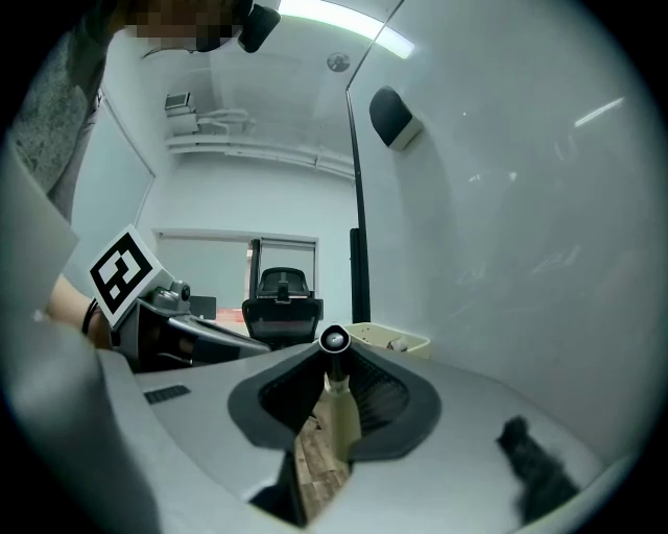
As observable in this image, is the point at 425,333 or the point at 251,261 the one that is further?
the point at 251,261

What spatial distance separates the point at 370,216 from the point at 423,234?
0.113 m

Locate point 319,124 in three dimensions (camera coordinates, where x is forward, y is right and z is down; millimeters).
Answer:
(1878, -250, -2147)

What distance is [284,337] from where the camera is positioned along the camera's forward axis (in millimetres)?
999

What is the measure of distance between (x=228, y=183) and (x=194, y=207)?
54.8cm

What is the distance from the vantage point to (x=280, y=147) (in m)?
1.688

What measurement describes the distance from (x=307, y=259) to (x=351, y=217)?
3.009 feet

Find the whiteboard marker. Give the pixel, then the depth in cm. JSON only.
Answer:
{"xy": [334, 340], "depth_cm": 9.2}

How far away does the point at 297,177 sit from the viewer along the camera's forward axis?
6.876 ft

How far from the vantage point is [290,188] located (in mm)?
2044

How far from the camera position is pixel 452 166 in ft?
0.363

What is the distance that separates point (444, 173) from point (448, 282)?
10.3 cm

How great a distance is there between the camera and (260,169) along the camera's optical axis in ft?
6.269

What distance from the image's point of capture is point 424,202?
0.146 metres

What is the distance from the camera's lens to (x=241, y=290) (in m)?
1.765

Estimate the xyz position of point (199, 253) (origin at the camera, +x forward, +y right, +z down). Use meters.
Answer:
(1.603, -1.705, -0.170)

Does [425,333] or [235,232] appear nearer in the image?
[425,333]

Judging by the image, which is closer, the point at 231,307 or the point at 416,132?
the point at 416,132
